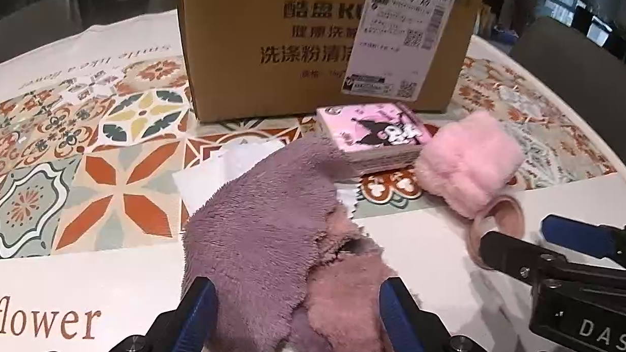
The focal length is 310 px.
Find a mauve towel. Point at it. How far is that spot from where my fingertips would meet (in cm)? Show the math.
Where the fingertips would meet: pixel (296, 284), depth ~ 13.1 cm
Mauve towel: pixel (254, 239), depth ~ 13.4 cm
Ahead = object depth - fingertip depth = 13.4 - 13.1 = 0.3 cm
Right of the fingertips ~ -1.8 cm
Down from the fingertips ~ -1.9 cm
Straight-line distance = sqrt(ahead**2 + right**2 + down**2) = sqrt(0.3**2 + (-1.8)**2 + (-1.9)**2) = 2.6 cm
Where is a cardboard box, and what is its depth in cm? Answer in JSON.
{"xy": [271, 1], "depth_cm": 17.1}
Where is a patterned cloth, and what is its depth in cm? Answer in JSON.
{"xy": [72, 165], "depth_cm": 20.3}
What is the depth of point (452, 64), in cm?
23.0
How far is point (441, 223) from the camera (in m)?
0.183
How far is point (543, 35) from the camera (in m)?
0.422
